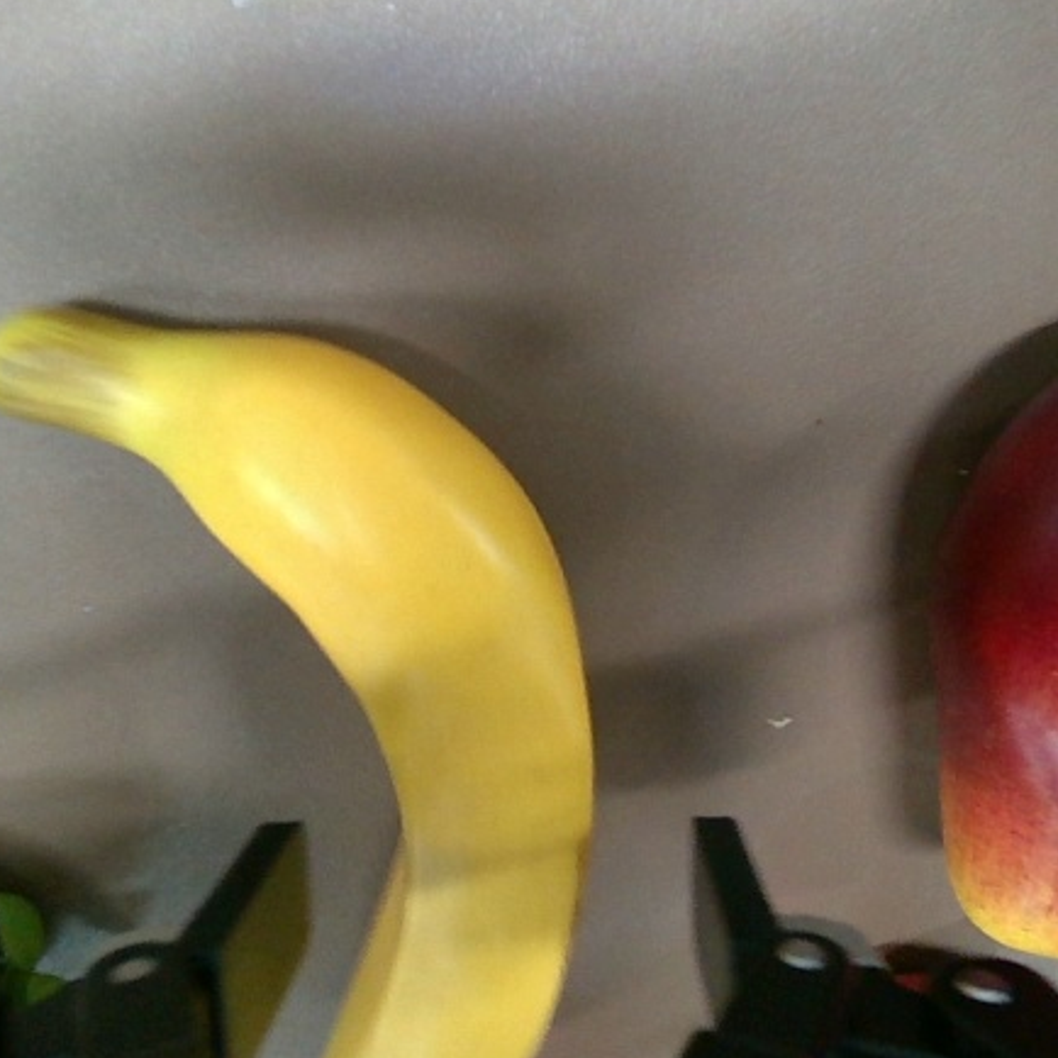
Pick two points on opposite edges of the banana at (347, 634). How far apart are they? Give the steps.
Actual size ≈ 12.7 cm
Edges: (195, 329), (545, 1029)
Size in pixels = √((545 − 195)² + (1029 − 329)²) = 783 px
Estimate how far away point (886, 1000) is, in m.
0.109
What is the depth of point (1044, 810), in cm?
15.0
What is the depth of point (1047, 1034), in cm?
9.5
